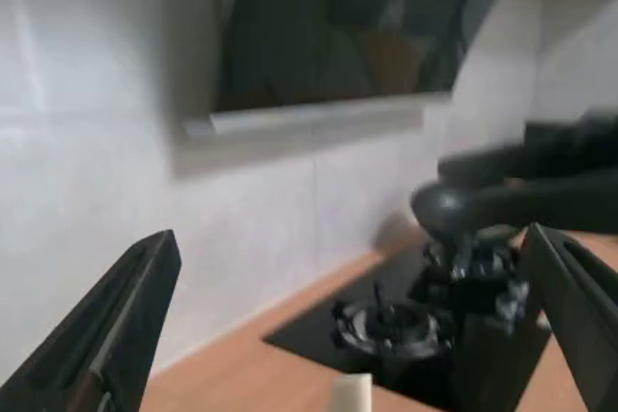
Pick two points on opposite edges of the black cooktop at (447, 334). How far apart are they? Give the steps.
Real span ≈ 41.5 cm
Edge pixels: (337, 292), (534, 368)
Span in the image = √((534 − 337)² + (368 − 292)²) = 211 px
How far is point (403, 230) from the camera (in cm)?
140.3
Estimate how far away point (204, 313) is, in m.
0.849
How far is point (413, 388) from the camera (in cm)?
73.0
